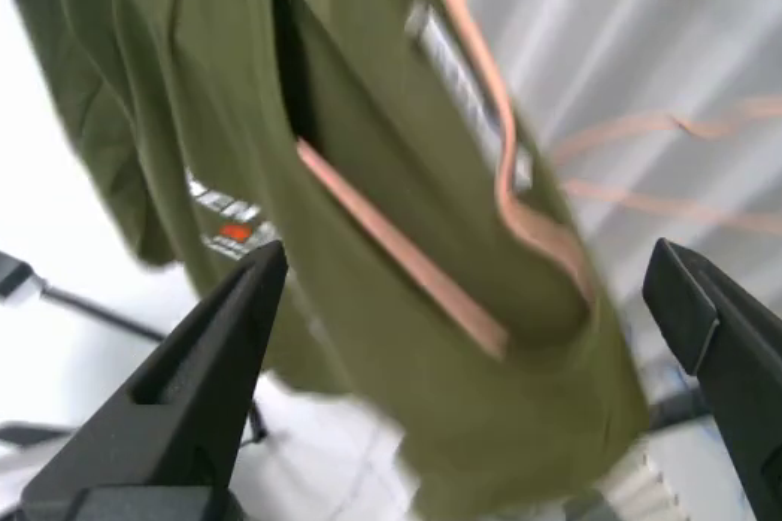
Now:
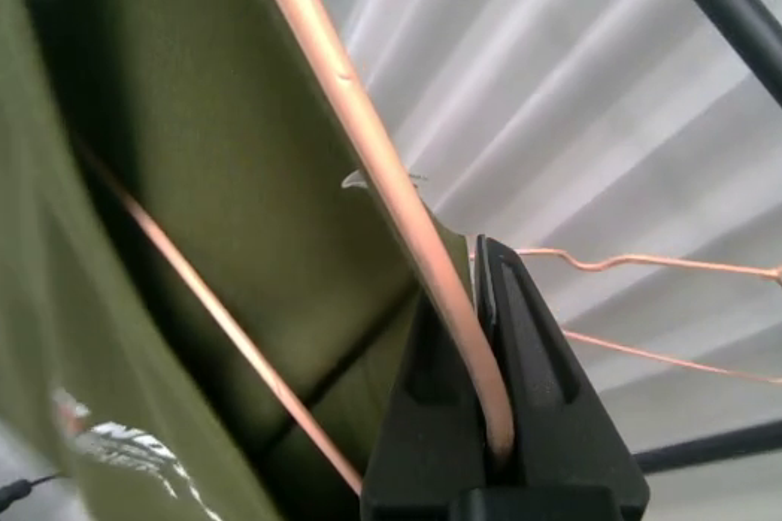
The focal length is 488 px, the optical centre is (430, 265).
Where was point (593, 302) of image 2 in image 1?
[721, 214]
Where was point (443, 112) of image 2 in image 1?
[523, 58]
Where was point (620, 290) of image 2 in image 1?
[751, 195]
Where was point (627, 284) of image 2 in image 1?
[758, 186]
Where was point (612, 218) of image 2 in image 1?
[728, 120]
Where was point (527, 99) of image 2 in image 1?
[609, 19]
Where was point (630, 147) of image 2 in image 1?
[736, 37]
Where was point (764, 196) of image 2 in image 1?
out of view
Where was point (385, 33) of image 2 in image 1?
out of view
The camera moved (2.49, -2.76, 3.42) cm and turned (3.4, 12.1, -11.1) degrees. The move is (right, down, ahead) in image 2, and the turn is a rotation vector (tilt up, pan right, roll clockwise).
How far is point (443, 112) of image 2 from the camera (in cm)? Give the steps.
Match in image 1: (523, 58)
Lens distortion: small
With the camera's turn undone = (523, 58) rotated by (-3.4, -12.1, 11.1) degrees = (452, 107)
Disparity in x = 452 - 443 = 9 px, too small to triangulate
Estimated depth ≈ 129.1 cm
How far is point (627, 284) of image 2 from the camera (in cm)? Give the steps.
Match in image 1: (758, 186)
Lens distortion: small
With the camera's turn undone = (758, 186) rotated by (-3.4, -12.1, 11.1) degrees = (630, 270)
Disparity in y = 270 - 284 = -14 px
Pixels from centre = 270 - 265 = 5 px
Depth = (focal length × move down - pixels from centre × move ahead) / disparity = (488 × (-2.76) - 5 × 3.42) / (-14) = (-1346.88 - 17.1) / (-14) = -1363.98 / (-14) = 97.4 cm
